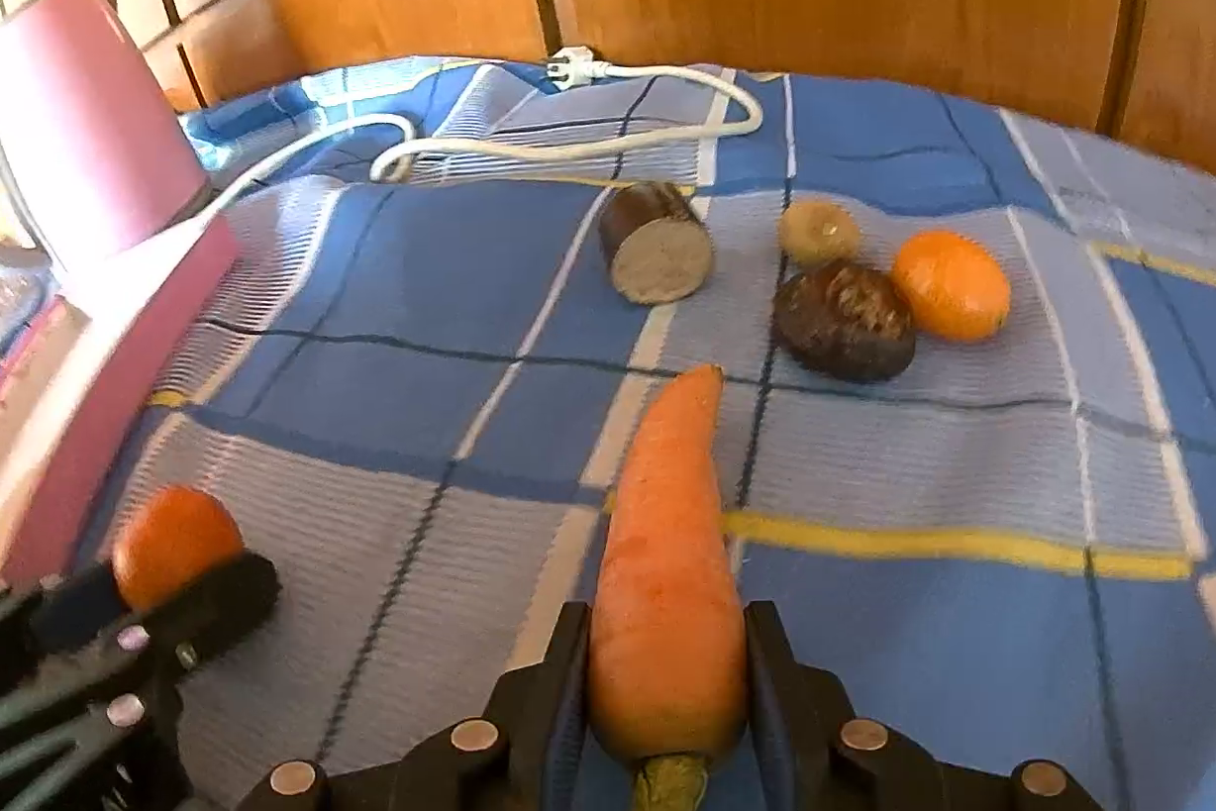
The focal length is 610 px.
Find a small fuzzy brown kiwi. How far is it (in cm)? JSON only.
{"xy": [818, 230], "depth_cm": 18.8}
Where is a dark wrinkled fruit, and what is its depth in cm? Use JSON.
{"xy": [843, 335], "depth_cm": 15.6}
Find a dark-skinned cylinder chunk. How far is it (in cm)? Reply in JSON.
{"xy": [658, 241], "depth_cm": 17.8}
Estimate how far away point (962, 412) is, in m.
0.155
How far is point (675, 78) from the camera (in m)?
0.299
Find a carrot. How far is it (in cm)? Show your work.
Pixel: (668, 557)
Edges: (591, 607), (742, 607)
Apparent size = 742 - 591 = 151 px
Actual size ≈ 2.7 cm
Distance = focal length × actual size / apparent size = 610 × 2.7 / 151 = 10.9 cm
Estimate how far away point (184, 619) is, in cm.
9.6
